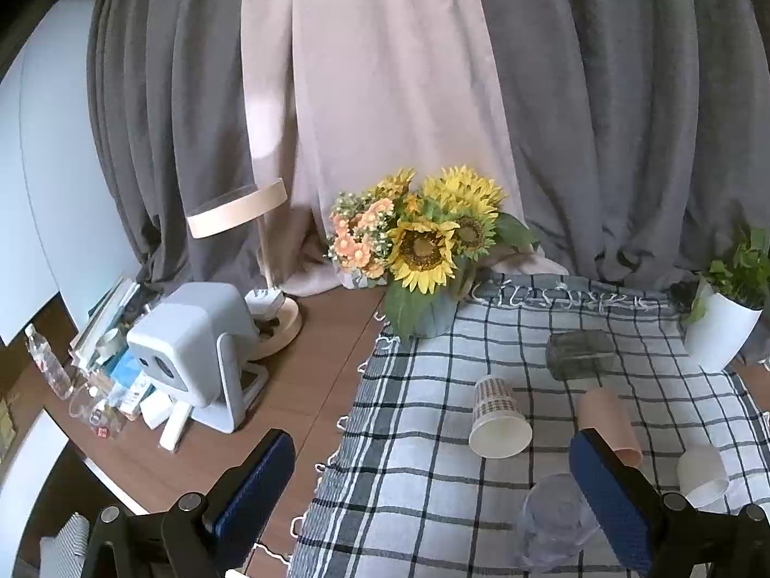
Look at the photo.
Left/right direction to push the pink cup seen at (x=606, y=417) to the lamp: left.
The patterned paper cup seen at (x=498, y=417) sits, compared with the white cup seen at (x=702, y=475), to the left in the photo.
toward the lamp, the camera-relative depth direction for the white cup seen at (x=702, y=475): farther
In image terms, the vertical direction the white cup seen at (x=702, y=475) must move to reach the lamp is up.
Pushing the lamp to the pink cup seen at (x=606, y=417) moves it, in depth from the camera, closer
